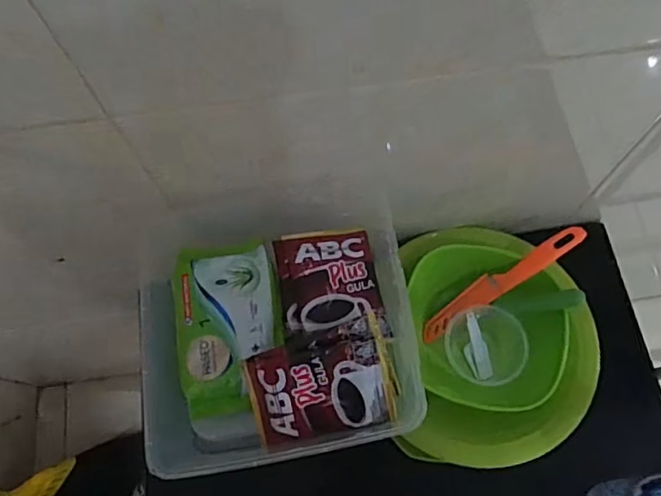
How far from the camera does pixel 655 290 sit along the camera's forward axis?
3.546 feet

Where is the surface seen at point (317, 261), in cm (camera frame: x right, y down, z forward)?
(-1.1, 1.1, 45.4)

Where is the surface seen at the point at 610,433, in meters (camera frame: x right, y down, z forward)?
(0.291, 0.193, 0.575)

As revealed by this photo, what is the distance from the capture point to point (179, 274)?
455 millimetres

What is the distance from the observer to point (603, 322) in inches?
23.58

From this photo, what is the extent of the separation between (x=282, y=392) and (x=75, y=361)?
74.9 centimetres

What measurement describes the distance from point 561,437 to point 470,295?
15.4 cm

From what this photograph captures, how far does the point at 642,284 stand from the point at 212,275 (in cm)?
95.9

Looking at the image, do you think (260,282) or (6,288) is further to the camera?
(6,288)

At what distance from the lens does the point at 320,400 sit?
0.41 meters

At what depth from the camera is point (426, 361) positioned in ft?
1.84

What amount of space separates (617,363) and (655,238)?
60.9cm

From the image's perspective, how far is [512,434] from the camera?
52.6 cm

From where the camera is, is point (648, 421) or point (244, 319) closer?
point (244, 319)

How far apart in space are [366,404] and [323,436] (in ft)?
0.13

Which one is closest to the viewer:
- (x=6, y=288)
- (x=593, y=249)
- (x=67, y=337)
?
(x=593, y=249)

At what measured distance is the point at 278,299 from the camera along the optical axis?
453 millimetres

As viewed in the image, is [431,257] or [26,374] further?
[26,374]

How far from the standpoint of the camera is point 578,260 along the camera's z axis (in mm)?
619

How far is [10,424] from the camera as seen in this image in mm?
925

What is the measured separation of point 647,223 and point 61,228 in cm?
109.0

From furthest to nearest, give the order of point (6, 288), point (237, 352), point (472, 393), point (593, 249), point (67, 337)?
point (67, 337) > point (6, 288) > point (593, 249) > point (472, 393) > point (237, 352)

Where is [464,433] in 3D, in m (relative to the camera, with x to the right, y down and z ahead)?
(0.128, 0.178, 0.530)
